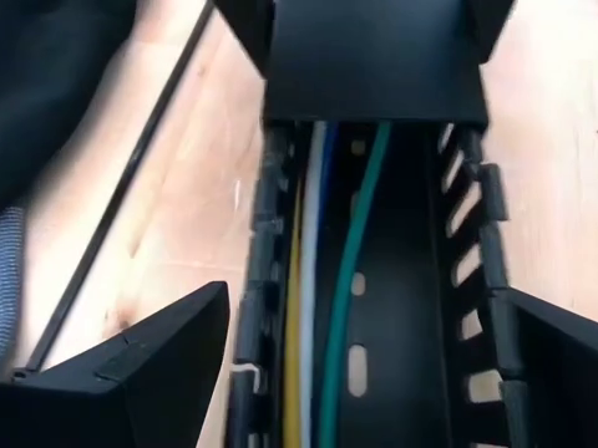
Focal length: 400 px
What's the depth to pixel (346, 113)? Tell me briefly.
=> Roughly 91 mm.
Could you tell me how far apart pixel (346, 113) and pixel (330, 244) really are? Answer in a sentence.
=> It's about 44 mm.
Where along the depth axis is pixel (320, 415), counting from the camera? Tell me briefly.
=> Close to 100 mm.
